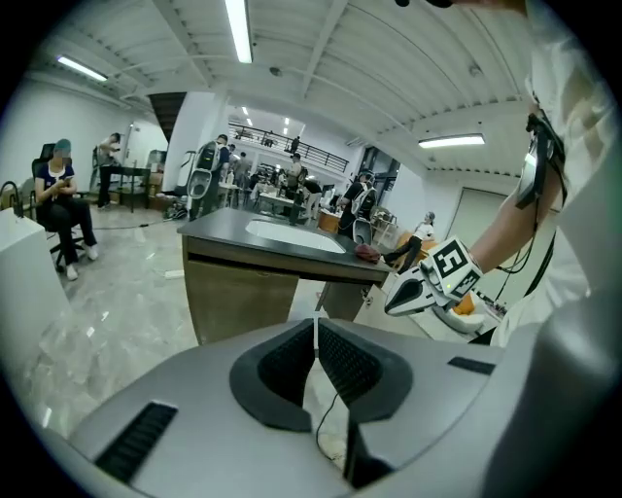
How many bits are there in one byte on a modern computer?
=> Eight bits
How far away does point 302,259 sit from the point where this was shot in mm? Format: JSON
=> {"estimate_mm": 476}
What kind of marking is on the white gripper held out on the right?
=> A black-and-white square, barcode-like marker
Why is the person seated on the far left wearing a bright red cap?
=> The cap isn't red; it's teal-green.
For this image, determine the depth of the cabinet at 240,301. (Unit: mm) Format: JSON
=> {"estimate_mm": 477}
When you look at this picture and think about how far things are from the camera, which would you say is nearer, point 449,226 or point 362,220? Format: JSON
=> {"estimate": "point 362,220"}
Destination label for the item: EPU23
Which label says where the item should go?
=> The item should go to the spot labelled EPU23.
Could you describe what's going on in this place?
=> It's a bright indoor workspace with a pale, marble-look floor and long ceiling lights, seen through a fisheye lens. Several people are standing or sitting around, some near tables in the background. A dark-topped desk stands in the middle, and an arm reaches in from the right with a white gripper.
